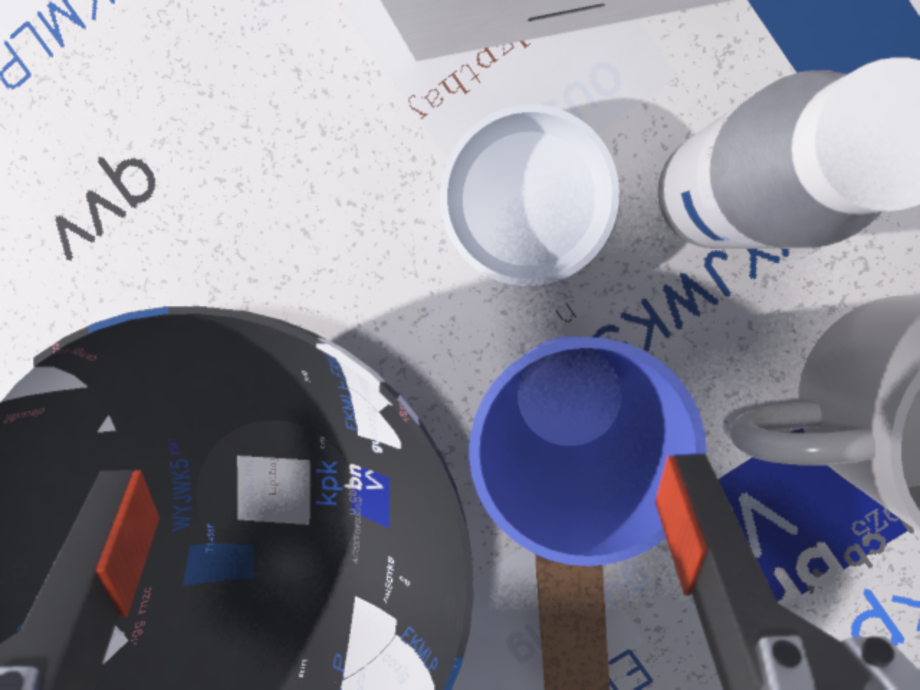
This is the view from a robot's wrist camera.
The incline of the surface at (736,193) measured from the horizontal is 72 deg.
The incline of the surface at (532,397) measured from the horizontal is 0 deg.
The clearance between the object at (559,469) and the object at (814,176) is 0.04 metres.
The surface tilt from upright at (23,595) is 25 deg.
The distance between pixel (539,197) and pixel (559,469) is 0.11 metres.
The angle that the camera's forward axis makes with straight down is 9 deg.
